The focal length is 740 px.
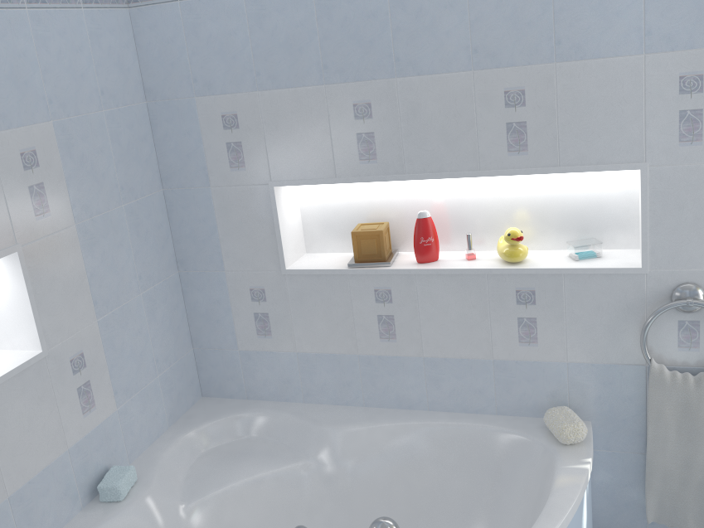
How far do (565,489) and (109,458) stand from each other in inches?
59.2

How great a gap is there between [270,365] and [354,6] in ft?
4.59

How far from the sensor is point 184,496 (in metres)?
2.57

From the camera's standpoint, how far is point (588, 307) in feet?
7.96

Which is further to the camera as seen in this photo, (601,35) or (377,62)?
(377,62)

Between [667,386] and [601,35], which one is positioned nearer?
[601,35]

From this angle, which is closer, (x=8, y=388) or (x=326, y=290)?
(x=8, y=388)

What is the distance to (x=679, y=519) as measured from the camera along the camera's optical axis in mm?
2479

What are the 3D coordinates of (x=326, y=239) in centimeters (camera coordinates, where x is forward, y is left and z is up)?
(288, 10, 9)

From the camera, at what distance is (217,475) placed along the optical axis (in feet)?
8.75

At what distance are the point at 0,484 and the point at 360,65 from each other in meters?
1.67

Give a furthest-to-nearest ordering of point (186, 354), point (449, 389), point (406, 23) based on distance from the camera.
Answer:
point (186, 354), point (449, 389), point (406, 23)

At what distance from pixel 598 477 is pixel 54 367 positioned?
187 centimetres

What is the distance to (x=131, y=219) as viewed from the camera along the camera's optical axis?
2645 millimetres

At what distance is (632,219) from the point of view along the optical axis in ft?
8.12

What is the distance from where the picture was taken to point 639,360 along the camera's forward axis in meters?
2.43

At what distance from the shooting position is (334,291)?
2.72 meters

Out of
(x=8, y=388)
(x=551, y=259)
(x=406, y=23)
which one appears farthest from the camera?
(x=551, y=259)

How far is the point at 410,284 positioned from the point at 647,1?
1172 mm

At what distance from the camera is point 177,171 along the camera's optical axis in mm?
2779

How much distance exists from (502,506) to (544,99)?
138 centimetres

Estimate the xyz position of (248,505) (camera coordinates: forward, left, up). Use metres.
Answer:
(2.61, 0.36, -0.85)

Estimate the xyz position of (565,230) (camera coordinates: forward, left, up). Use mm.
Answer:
(2560, -748, 116)
